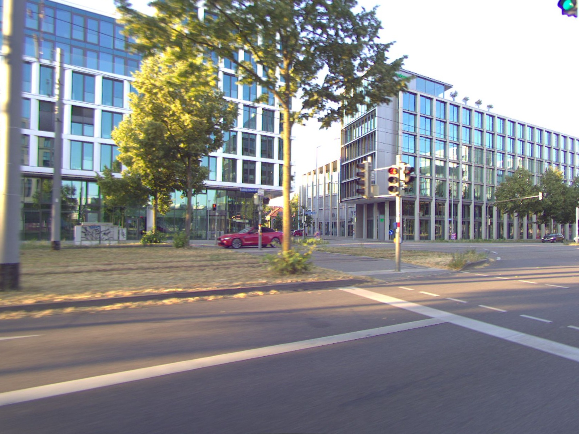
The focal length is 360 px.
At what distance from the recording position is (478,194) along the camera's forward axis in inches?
2804

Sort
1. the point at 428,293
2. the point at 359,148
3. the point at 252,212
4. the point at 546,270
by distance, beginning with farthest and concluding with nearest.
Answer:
the point at 359,148
the point at 252,212
the point at 546,270
the point at 428,293

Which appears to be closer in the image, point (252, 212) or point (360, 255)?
point (360, 255)

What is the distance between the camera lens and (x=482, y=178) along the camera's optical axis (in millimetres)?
70802

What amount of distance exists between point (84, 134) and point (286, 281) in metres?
37.2

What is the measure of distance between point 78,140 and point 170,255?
31.1 metres

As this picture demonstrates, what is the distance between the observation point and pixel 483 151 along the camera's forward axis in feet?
233

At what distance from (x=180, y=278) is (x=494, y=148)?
8035cm

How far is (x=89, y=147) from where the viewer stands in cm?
3730

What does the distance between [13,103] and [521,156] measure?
91936mm

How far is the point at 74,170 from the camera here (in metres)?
36.3

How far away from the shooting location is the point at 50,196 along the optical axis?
623 inches

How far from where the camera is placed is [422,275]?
991 centimetres

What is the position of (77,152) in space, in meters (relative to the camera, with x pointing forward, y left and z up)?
(36.74, 21.83, 6.42)

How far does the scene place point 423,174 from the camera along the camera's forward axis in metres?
62.5

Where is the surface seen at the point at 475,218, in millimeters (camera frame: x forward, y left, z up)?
(72698, -37990, -250)

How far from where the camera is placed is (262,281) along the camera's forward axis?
7.49 m

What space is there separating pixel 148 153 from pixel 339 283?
47.3 feet

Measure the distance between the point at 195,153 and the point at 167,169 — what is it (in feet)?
39.5

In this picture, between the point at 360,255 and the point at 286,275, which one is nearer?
the point at 286,275

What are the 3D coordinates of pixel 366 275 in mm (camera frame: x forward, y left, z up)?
(8987, -1933, -1414)

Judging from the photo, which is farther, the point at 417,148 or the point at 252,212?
the point at 417,148

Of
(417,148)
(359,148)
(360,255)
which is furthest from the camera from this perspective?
(359,148)
